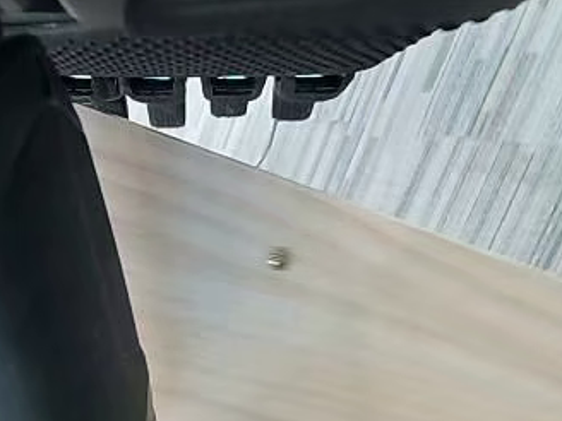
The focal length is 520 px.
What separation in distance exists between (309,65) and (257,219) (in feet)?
0.291

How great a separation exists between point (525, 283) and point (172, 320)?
148 millimetres

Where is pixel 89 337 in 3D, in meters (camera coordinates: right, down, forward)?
(-0.022, 0.015, 0.057)

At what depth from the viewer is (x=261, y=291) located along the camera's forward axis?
16.6cm

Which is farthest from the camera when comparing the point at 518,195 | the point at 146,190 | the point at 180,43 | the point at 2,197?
the point at 518,195

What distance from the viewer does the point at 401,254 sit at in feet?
0.638

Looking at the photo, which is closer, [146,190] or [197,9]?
[197,9]

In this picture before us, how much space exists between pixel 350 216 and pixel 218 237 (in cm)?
5.1

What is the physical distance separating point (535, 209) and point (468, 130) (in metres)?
0.159

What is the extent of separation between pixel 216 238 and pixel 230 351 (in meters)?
0.037

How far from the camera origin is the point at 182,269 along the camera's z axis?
15.3 cm

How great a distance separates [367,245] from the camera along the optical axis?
0.613 feet

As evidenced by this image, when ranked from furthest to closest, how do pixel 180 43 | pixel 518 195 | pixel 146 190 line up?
pixel 518 195 > pixel 146 190 > pixel 180 43

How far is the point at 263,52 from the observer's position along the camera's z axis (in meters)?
0.074

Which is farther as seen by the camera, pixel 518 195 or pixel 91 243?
pixel 518 195

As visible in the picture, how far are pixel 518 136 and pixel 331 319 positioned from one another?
2.606ft

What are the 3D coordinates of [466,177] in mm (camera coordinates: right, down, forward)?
(296, -53, 893)

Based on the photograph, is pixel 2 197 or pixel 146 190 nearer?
pixel 2 197

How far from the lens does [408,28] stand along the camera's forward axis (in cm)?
7.0

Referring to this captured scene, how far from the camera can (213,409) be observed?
0.163 meters

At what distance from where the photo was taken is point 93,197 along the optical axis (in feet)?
0.207

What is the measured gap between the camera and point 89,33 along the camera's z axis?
61 millimetres

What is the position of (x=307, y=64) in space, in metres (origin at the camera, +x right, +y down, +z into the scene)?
(0.004, -0.022, 0.081)
